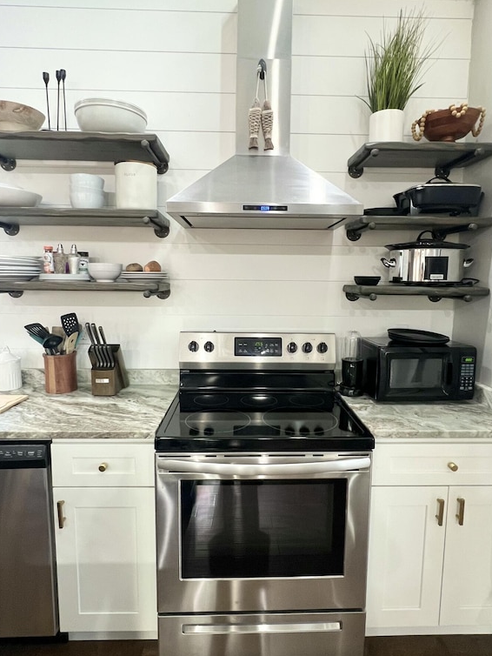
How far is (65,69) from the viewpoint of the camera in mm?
2034

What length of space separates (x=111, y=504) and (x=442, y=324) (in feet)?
6.02

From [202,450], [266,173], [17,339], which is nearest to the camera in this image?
[202,450]

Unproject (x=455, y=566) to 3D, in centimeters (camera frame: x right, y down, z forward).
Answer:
(84, 95, 161)

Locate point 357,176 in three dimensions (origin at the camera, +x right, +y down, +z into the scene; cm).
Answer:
(58, -78, 210)

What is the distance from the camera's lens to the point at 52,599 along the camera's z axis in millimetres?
1581

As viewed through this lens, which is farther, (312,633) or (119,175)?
(119,175)

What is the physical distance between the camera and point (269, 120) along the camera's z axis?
5.81 ft

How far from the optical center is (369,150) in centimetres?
183

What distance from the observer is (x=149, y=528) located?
1.57 m

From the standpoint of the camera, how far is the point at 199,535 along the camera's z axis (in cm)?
151

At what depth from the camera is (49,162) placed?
208 cm

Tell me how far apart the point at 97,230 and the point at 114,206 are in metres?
0.15

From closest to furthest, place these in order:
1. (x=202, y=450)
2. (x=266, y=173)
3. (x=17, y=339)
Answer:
1. (x=202, y=450)
2. (x=266, y=173)
3. (x=17, y=339)

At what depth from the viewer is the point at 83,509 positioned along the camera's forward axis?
1567 millimetres

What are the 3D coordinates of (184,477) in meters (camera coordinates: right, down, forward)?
(-0.22, 0.54, 1.47)

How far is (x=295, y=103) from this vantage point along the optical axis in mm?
2070

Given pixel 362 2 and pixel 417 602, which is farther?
pixel 362 2

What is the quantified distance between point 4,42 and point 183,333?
5.50 feet

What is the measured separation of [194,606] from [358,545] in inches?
25.7

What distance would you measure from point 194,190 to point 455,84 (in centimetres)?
150

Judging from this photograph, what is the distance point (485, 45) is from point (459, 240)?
90 cm

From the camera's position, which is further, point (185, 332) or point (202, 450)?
point (185, 332)
